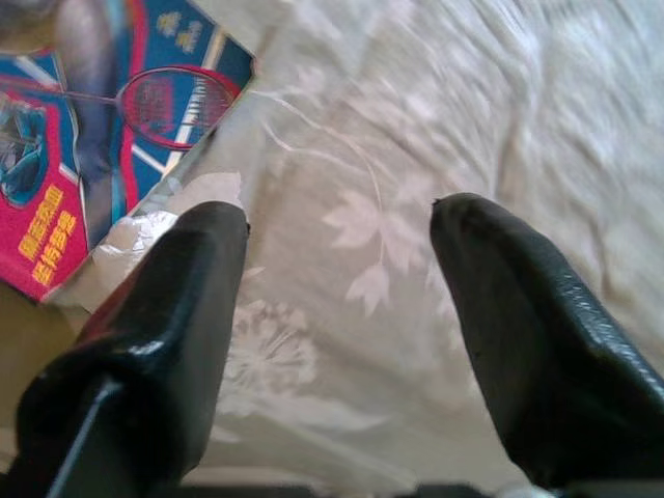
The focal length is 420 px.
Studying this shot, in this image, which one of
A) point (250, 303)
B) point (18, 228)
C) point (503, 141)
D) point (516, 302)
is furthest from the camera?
point (503, 141)

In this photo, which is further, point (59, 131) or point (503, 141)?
point (503, 141)

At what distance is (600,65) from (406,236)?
29.2 cm

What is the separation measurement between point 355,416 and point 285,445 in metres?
0.038

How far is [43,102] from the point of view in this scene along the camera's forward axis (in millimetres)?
151

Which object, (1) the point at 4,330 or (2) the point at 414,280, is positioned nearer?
(1) the point at 4,330

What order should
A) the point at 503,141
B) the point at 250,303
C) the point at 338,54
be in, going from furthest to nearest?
the point at 503,141
the point at 338,54
the point at 250,303

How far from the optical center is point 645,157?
1.278ft

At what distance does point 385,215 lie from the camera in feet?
0.771

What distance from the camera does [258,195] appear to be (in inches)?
7.82

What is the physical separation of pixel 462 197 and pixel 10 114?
0.155 m

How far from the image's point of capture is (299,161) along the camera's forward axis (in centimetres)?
21.3

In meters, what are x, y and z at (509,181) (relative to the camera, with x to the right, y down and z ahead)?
(0.128, -0.045, 0.294)

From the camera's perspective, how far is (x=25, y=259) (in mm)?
142

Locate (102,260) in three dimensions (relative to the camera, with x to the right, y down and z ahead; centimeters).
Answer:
(-8.5, 0.6, 15.3)

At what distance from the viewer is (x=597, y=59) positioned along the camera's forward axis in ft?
1.236

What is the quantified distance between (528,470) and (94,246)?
151mm

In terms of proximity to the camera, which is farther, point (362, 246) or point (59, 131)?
point (362, 246)

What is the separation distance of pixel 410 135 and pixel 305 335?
136mm

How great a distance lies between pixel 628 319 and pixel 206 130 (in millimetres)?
350

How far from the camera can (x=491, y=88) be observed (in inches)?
11.72

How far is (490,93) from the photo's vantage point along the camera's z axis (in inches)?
11.67

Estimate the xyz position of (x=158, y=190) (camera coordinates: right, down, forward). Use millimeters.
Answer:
(-70, -22, 167)
